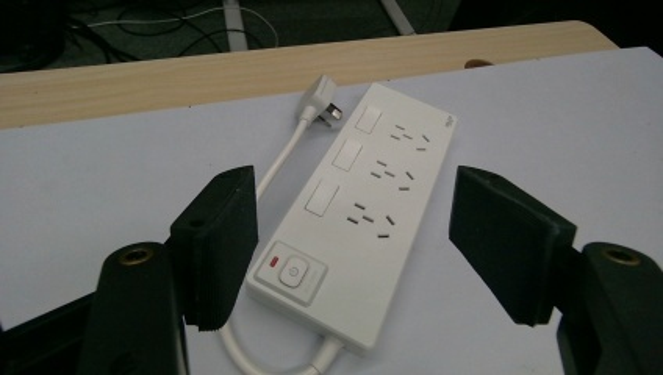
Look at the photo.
Question: Grasp planning: width of the power strip?
A: 4.1 cm
B: 8.4 cm
Answer: B

Question: Which is nearer to the camera, would you say: the plug seen at (316, 107) or the power strip?
A: the plug
B: the power strip
Answer: B

